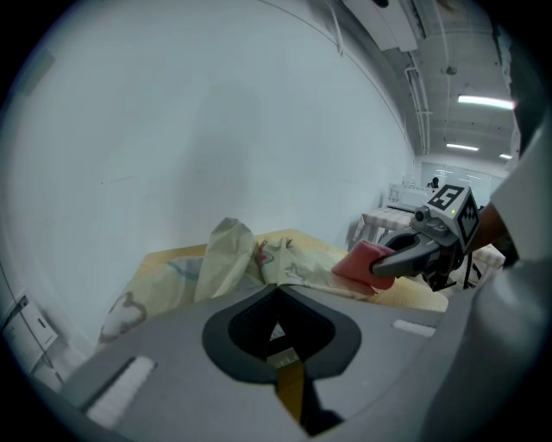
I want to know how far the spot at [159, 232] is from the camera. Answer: 33.6 cm
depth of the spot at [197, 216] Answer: 39.5 cm
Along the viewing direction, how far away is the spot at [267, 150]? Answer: 46.6 cm
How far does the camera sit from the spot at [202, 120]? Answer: 32.2 cm
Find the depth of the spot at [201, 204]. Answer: 39.3 cm
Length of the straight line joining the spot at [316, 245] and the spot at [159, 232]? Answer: 54.9 cm
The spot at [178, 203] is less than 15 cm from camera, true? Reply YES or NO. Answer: NO
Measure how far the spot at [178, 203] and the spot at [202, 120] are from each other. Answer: 27.9 cm
